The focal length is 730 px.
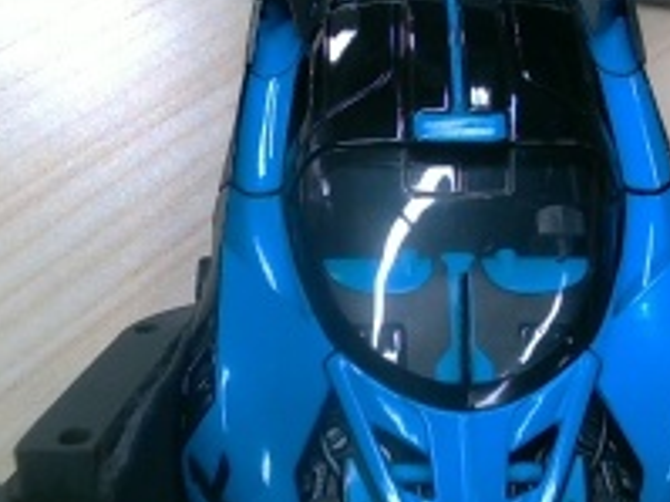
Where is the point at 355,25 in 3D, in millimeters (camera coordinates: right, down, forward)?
(3, -28, 94)

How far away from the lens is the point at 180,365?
0.08 metres

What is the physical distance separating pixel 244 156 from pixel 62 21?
0.09m

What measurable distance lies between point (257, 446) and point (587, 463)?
3.3 centimetres

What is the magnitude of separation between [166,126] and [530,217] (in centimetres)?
8.4

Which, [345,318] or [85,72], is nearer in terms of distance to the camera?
[345,318]

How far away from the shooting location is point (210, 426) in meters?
0.07

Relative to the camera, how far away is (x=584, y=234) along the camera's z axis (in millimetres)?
80

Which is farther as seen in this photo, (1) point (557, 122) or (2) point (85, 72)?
(2) point (85, 72)

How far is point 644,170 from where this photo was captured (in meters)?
0.09

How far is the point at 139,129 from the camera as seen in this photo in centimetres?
14.3

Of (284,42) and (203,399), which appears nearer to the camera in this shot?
(203,399)

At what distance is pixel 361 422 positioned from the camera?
0.239ft

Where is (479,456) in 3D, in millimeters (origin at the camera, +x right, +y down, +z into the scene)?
(14, 20, 70)

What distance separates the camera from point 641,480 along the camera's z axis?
6.9 centimetres

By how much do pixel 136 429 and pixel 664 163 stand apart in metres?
0.07

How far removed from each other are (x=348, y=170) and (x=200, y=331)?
2.5 centimetres

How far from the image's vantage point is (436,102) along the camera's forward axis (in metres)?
0.09

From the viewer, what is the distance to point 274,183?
0.287ft

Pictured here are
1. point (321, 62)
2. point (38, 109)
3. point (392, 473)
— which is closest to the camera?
point (392, 473)

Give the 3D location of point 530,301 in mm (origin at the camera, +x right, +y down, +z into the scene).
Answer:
(21, 5, 77)

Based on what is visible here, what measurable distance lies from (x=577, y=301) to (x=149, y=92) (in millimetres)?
101

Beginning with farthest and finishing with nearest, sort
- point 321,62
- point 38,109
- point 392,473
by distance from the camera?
1. point 38,109
2. point 321,62
3. point 392,473
